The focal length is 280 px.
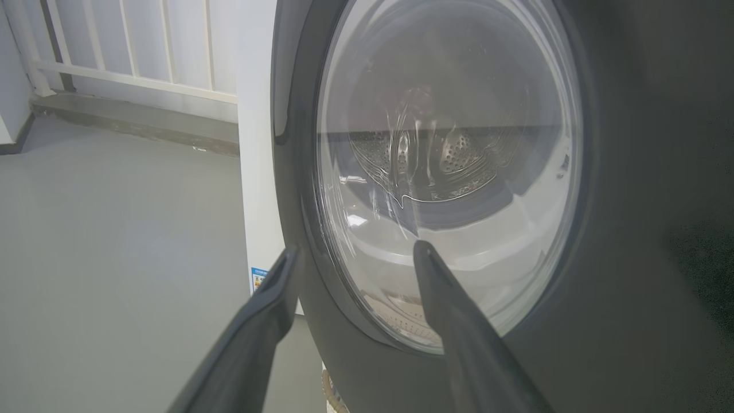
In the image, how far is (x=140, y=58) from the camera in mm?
1135

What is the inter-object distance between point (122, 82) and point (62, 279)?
977 millimetres

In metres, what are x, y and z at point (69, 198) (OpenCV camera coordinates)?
(-0.879, 0.000, 0.815)

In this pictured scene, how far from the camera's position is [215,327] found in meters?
0.56

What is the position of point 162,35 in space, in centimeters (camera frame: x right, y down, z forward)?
(-78.9, -64.4, 108.3)

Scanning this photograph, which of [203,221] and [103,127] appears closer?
[203,221]

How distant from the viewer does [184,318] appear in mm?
573

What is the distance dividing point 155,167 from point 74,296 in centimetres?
60.4

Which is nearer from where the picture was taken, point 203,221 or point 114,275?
point 114,275

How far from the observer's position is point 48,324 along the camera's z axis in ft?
1.66

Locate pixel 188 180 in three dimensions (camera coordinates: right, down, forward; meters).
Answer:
(-0.627, -0.066, 1.012)

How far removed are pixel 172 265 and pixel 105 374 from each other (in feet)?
0.86

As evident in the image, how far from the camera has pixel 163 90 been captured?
125.1cm

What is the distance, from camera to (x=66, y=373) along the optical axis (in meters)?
0.45

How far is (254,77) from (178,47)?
3.410 feet

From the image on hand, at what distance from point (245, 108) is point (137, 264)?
1.777 ft

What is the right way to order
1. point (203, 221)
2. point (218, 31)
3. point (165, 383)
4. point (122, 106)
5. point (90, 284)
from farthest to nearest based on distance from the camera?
point (122, 106), point (218, 31), point (203, 221), point (90, 284), point (165, 383)

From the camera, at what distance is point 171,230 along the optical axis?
782mm

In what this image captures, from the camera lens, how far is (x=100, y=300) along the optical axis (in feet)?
1.87

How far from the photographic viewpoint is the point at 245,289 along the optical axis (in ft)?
2.15

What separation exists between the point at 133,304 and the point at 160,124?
0.91 m

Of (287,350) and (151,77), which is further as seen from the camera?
(151,77)

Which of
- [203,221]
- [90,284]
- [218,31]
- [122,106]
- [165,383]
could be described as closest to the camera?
[165,383]
